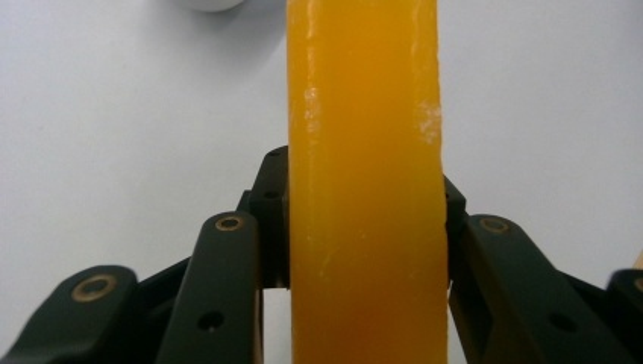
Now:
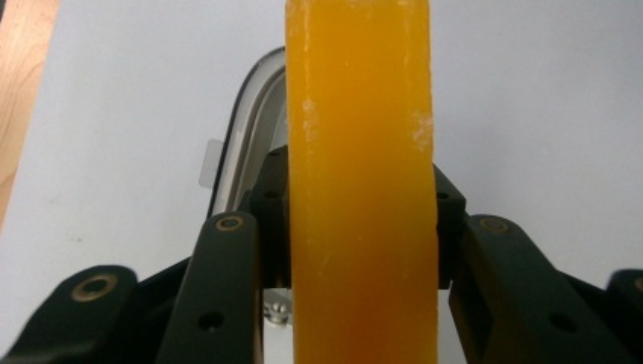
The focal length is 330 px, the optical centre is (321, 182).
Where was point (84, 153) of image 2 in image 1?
out of view
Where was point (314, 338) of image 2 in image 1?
moved
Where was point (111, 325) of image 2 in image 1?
on the gripper
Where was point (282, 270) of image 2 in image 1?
on the gripper
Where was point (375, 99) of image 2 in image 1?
moved
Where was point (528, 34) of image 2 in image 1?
out of view
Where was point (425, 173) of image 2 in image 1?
moved
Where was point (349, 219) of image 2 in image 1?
moved
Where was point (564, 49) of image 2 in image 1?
out of view
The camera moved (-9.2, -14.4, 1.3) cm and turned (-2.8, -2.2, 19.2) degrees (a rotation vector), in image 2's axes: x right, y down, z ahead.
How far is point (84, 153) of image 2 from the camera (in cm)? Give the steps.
Match in image 1: out of view, so can't triangulate
Depth by eye ≈ 21.4 cm
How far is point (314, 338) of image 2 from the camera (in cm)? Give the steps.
Match in image 1: it moved, so can't triangulate
Depth by eye ≈ 7.3 cm
